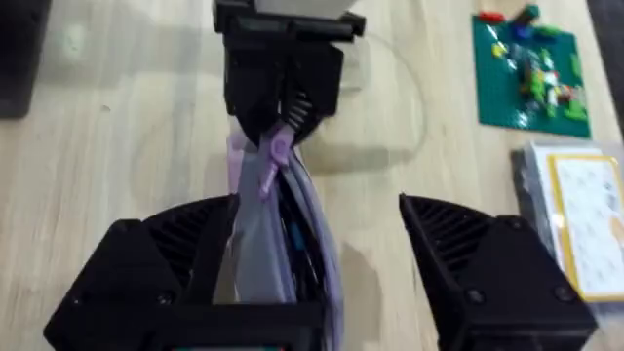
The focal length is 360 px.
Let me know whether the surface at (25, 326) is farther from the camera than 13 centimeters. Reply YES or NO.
YES

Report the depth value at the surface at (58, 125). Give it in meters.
around 0.343 meters

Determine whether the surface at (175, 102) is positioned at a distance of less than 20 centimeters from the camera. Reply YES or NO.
NO

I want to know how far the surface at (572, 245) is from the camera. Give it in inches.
around 14.7 inches

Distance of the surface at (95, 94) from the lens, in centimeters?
around 35.8 centimeters

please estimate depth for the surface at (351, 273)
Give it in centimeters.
around 35.8 centimeters

